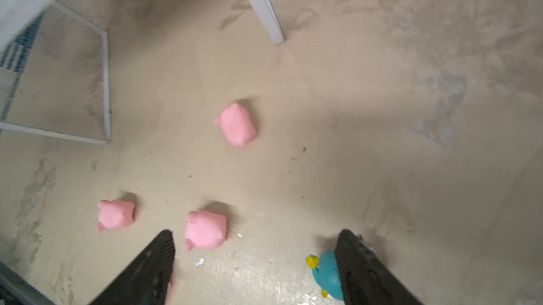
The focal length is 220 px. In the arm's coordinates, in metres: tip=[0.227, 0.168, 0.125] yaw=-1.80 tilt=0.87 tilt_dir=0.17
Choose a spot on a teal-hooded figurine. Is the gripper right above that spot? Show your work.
Teal-hooded figurine: at (326, 271)
Where the gripper would land: (307, 220)
Error right in the picture ≈ 0.016 m
Error up in the picture ≈ -0.030 m
Picture right, in the arm's axes = (cos(yaw), sin(yaw)) = (cos(-1.80), sin(-1.80)) = (-0.227, -0.974)
Picture up, in the arm's axes = (-sin(yaw), cos(yaw)) = (0.974, -0.227)
Move = error right × picture right + error up × picture up = 0.016 × (-0.227, -0.974) + (-0.030) × (0.974, -0.227) = (-0.033, -0.009) m
Target = tip + move = (0.227, 0.168) + (-0.033, -0.009) = (0.194, 0.159) m
Distance to move = √((-0.033)² + (-0.009)²) = 0.034 m
Lined up (within 0.02 m)? 0.034 ≥ 0.02, so no
